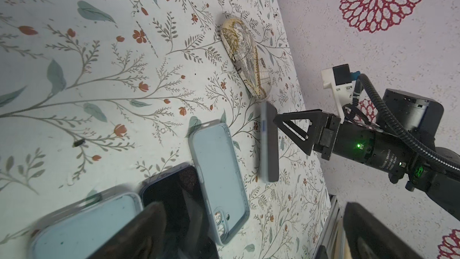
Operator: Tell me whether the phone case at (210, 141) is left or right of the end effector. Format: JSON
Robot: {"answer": "left"}
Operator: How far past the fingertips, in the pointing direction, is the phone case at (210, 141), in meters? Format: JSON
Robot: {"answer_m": 0.16}
